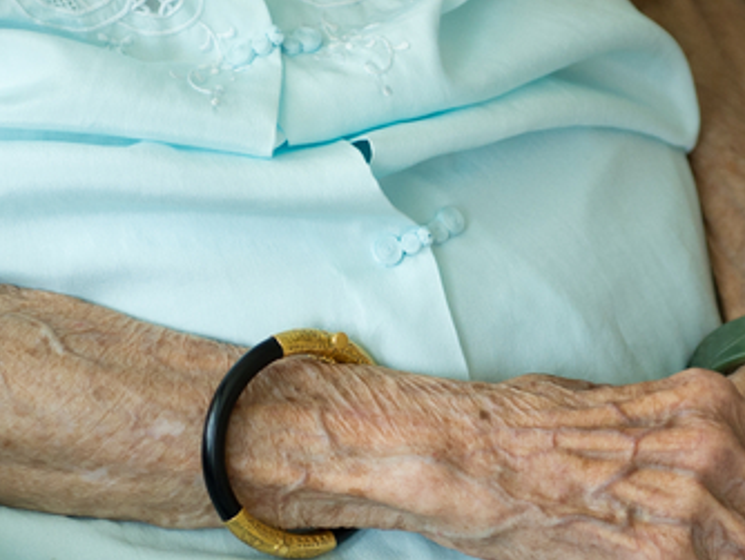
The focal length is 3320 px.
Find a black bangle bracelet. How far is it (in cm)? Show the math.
Location: (221, 442)
Opposite edges: (253, 547), (284, 331)
Size in the image = √((284 − 253)² + (547 − 331)²) = 218 px
Physical size ≈ 6.4 cm
Depth = focal length × physical size / size in the image = 3320 × 6.4 / 218 = 97.5 cm
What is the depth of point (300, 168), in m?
1.00
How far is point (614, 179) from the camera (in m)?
1.07
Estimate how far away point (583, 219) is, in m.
1.06
